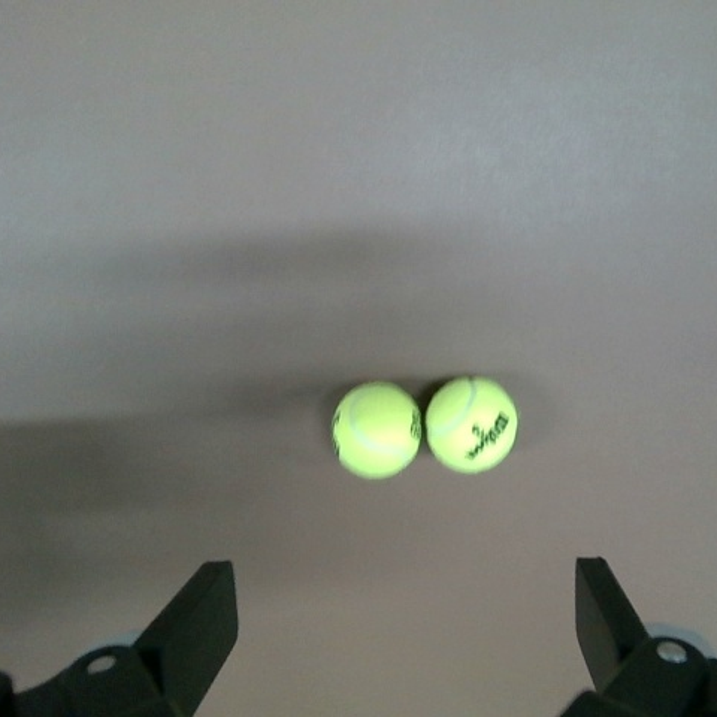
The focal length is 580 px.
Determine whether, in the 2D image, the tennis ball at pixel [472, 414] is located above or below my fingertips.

Above

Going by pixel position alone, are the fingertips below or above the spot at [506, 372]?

Below

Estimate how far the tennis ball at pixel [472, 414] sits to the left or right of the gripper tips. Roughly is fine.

Right 3 cm

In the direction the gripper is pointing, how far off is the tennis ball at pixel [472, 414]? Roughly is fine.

~24 cm

